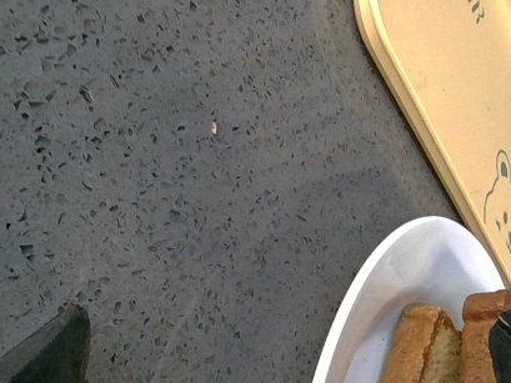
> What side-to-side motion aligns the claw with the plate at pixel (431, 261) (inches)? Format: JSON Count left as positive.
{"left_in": -2.7}
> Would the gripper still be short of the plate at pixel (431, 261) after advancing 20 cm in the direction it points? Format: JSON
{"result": false}
